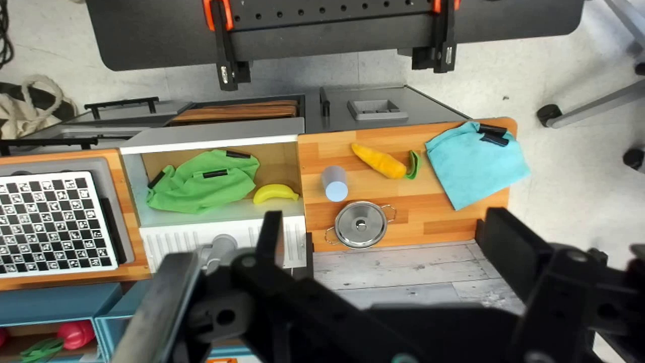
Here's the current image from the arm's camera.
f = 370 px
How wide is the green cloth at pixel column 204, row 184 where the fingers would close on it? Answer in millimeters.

approximately 112 mm

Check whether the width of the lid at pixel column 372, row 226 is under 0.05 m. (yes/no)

no

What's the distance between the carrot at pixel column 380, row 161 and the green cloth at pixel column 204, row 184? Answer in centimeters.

approximately 37.1 cm

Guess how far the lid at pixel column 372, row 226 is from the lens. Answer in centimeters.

approximately 70.9 cm

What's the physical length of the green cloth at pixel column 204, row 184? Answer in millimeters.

approximately 253 mm

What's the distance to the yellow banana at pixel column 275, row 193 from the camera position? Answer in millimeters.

approximately 805 mm

